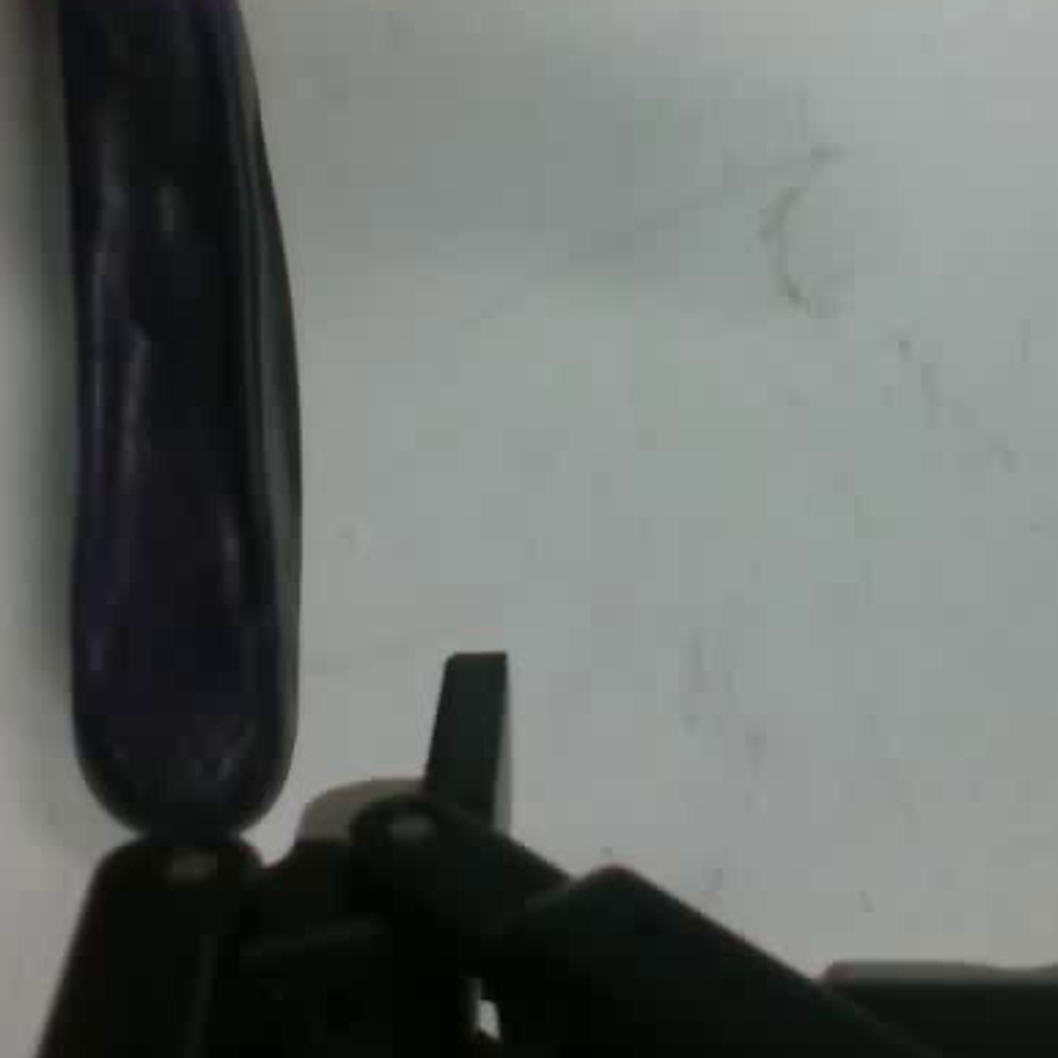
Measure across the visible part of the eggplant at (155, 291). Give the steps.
Actual span: about 3.8 cm
Edges: (75, 294), (287, 287)
Span in pixels = sqrt((287 - 75)^2 + (294 - 287)^2) = 212 px
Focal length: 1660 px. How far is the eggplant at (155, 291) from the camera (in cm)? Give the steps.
Depth = focal length * actual span / span in pixels = 1660 * 3.8 / 212 = 29.8 cm
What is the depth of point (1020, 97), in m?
0.326
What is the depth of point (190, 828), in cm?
27.1
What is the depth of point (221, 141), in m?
0.277
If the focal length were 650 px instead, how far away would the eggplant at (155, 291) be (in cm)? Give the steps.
Depth = focal length * actual span / span in pixels = 650 * 3.8 / 212 = 11.7 cm
